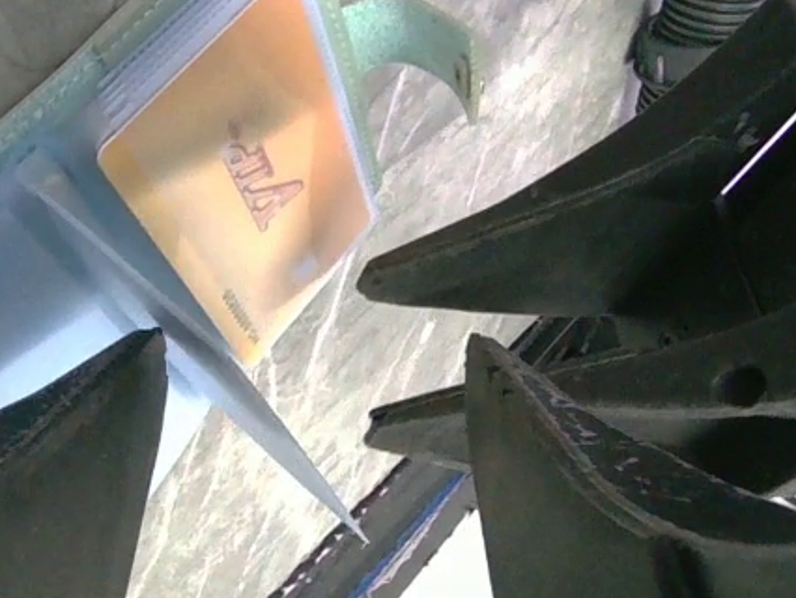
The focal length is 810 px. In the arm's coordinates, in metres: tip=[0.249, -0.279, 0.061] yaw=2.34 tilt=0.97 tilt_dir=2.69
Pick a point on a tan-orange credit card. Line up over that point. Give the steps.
Tan-orange credit card: pixel (228, 165)
Where the gripper would land: (171, 275)
Offset right in the picture ≈ 0.017 m
Offset up in the picture ≈ 0.019 m
Picture right, in the arm's axes = (cos(yaw), sin(yaw)) = (cos(2.34), sin(2.34)) = (-0.696, 0.718)
Picture up, in the arm's axes = (-sin(yaw), cos(yaw)) = (-0.718, -0.696)
Move = offset right × picture right + offset up × picture up = 0.017 × (-0.696, 0.718) + 0.019 × (-0.718, -0.696) = (-0.025, -0.001) m
Goal = tip + move = (0.249, -0.279) + (-0.025, -0.001) = (0.224, -0.280) m
Length of the move = √((-0.025)² + (-0.001)²) = 0.025 m
Lined up to begin with (within 0.02 m)? 0.025 ≥ 0.02, so no
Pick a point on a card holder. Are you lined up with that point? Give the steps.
Card holder: pixel (14, 271)
Where the gripper would land: (171, 275)
Offset right in the picture ≈ -0.031 m
Offset up in the picture ≈ 0.017 m
Picture right, in the arm's axes = (cos(yaw), sin(yaw)) = (cos(2.34), sin(2.34)) = (-0.696, 0.718)
Picture up, in the arm's axes = (-sin(yaw), cos(yaw)) = (-0.718, -0.696)
Move = offset right × picture right + offset up × picture up = -0.031 × (-0.696, 0.718) + 0.017 × (-0.718, -0.696) = (0.009, -0.034) m
Goal = tip + move = (0.249, -0.279) + (0.009, -0.034) = (0.258, -0.313) m
Length of the move = √(0.009² + (-0.034)²) = 0.035 m
Lined up (within 0.02 m)? 0.035 ≥ 0.02, so no
